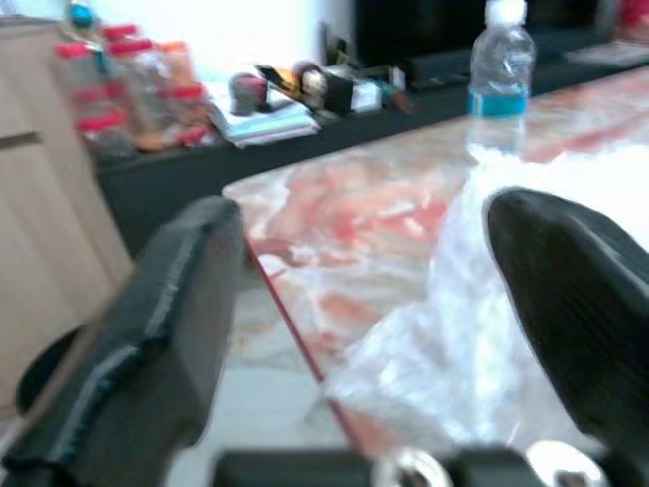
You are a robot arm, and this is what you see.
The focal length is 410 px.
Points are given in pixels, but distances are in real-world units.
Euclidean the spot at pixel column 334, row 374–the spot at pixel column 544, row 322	13.5 centimetres
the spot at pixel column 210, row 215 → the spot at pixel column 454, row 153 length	38.5 centimetres
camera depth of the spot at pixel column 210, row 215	8.2 centimetres
